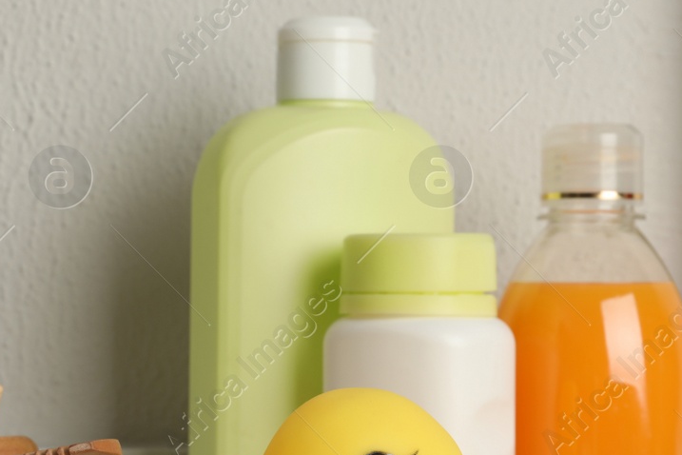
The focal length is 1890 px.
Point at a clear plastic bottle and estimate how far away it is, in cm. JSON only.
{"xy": [600, 349], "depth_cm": 61.3}
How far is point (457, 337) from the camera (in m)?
0.587
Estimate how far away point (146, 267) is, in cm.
69.2
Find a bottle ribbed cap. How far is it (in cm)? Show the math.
Location: (418, 274)
Endpoints: (341, 274), (498, 274)
Apparent span = 498 - 341 = 157 px
Physical span ≈ 4.9 cm
Depth = focal length * physical span / apparent span = 1890 * 4.9 / 157 = 59.0 cm
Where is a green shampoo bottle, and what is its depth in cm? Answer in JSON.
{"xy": [283, 267], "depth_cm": 61.8}
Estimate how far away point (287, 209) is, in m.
0.616
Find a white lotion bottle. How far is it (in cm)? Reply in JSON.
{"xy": [438, 352], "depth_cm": 58.5}
